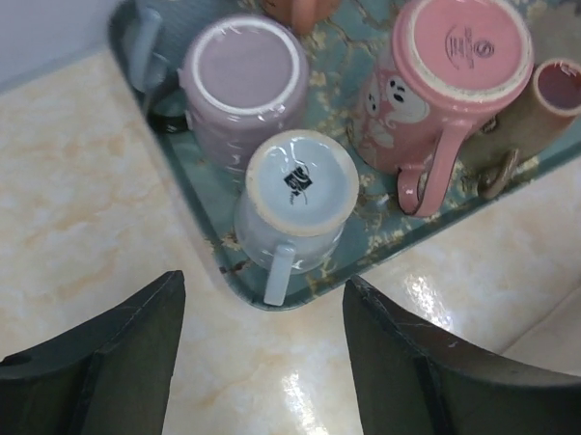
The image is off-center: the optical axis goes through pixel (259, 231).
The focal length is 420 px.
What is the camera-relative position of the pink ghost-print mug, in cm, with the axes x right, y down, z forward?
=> (11.0, -9.1, 23.9)
